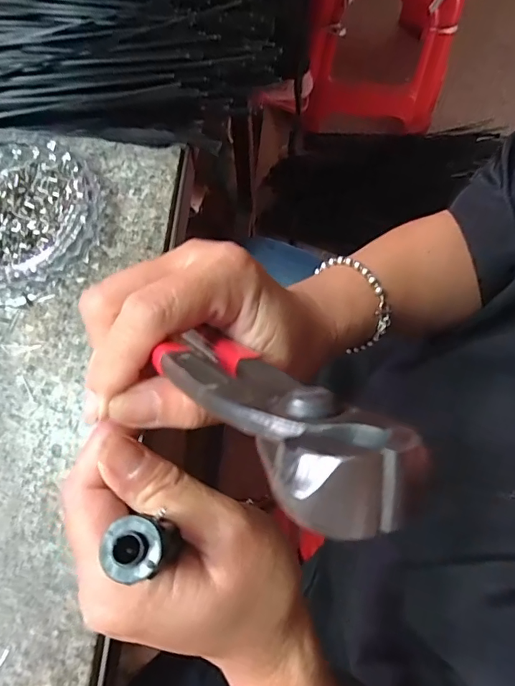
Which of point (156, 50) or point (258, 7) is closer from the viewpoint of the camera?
point (156, 50)

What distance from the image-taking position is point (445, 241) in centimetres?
28.9

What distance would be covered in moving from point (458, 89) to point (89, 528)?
1552mm

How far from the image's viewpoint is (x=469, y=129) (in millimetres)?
1316

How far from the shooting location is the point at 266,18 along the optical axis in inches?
17.63

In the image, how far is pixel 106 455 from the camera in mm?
160

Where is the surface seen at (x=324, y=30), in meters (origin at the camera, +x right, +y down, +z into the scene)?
(0.153, -0.699, 1.095)

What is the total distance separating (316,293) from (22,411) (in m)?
0.24

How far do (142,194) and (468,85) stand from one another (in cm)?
133.3

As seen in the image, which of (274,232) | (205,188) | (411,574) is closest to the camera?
(411,574)

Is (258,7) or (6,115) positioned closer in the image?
(6,115)

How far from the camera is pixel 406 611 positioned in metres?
0.27

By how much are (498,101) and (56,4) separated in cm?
139.8

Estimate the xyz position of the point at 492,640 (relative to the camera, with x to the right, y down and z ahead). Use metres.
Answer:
(0.107, 0.136, 0.207)

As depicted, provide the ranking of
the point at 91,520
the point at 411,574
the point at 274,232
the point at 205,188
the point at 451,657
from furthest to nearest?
1. the point at 274,232
2. the point at 205,188
3. the point at 411,574
4. the point at 451,657
5. the point at 91,520

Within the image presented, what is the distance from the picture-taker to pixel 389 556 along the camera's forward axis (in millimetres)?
295

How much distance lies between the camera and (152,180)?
15.82 inches

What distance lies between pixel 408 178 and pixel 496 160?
3.433 feet

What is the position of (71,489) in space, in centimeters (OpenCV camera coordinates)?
(-6.2, 5.0, 16.2)

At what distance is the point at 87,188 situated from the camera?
37.8cm

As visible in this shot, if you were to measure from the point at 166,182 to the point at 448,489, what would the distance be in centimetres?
31.4

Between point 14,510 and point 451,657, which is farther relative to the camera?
point 14,510

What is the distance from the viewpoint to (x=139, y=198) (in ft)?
1.31
